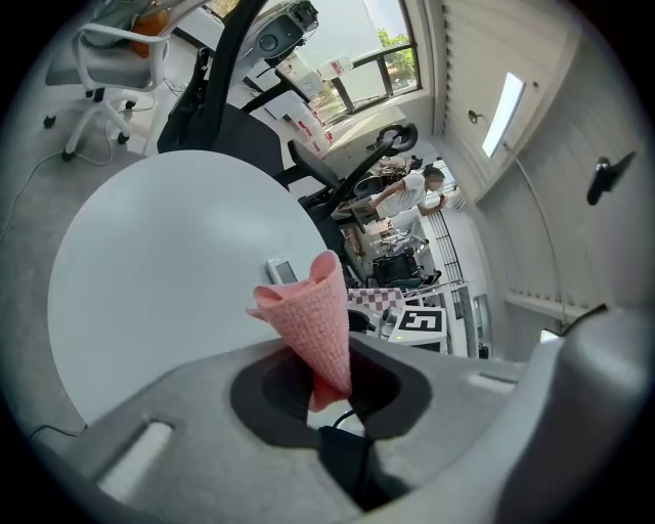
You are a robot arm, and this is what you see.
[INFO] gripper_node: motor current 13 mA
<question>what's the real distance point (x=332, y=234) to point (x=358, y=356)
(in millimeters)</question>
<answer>984 mm</answer>
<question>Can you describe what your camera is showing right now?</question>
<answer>I see a fisheye view of a bright workspace, with my gripper at the bottom and a textured cloth held up in front of it. Beyond it are a round table with a small device on it, some office chairs and a large window. Someone is in the background among cluttered equipment.</answer>
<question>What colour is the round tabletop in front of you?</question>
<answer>White</answer>
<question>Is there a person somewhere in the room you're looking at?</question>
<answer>Yes, there is a person in the background.</answer>
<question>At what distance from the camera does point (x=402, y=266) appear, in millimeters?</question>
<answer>2690 mm</answer>
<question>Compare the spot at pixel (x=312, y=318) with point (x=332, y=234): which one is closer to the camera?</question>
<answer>the spot at pixel (x=312, y=318)</answer>
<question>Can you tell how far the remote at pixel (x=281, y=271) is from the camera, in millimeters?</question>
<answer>252 mm</answer>
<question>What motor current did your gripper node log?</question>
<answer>13 mA</answer>
